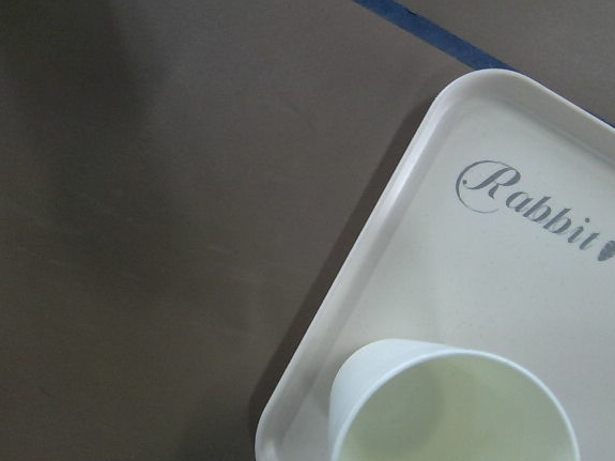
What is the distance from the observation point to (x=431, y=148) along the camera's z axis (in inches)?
9.16

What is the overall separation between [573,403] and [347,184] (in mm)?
150

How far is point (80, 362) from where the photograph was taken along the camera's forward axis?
222 millimetres

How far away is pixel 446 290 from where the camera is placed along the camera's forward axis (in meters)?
0.233

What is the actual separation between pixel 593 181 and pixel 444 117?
80mm

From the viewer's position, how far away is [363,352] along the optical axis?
224 millimetres

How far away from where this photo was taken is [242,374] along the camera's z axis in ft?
0.744

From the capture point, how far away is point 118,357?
0.223 metres

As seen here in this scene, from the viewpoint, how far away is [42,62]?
22.7 centimetres

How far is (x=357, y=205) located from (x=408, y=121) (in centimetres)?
4.7

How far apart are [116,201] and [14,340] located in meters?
0.076

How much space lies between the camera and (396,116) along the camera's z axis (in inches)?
9.33

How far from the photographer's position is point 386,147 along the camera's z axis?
0.236m

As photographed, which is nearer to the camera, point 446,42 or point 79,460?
point 79,460

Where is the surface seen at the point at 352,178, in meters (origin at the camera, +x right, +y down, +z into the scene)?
(0.021, -0.025, 0.234)

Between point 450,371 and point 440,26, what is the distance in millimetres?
164

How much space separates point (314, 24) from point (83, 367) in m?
0.190

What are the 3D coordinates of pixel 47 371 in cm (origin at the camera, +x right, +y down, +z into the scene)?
(-11.6, 6.3, 22.1)

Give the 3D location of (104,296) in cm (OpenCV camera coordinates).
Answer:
(-9.1, 3.0, 22.4)

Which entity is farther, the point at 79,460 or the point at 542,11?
the point at 542,11
